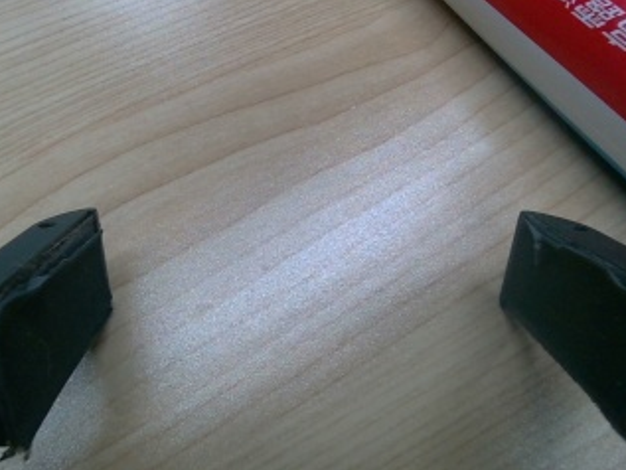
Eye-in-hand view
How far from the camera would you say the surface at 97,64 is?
It's roughly 12.2 centimetres from the lens.

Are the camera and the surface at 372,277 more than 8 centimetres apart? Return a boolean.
True

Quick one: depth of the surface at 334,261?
About 10.6 centimetres.

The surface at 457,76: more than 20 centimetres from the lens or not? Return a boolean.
False

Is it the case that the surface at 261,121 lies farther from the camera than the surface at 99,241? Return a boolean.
True

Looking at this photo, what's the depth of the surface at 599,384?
6.9 centimetres, roughly.

